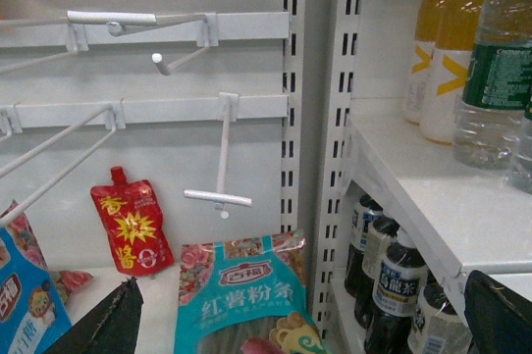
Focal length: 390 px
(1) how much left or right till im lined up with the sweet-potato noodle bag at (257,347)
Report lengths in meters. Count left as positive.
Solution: +0.014
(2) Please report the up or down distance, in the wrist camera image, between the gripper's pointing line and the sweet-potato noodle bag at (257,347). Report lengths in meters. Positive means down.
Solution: +0.283
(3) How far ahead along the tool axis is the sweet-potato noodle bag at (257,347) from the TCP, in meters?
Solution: 0.222
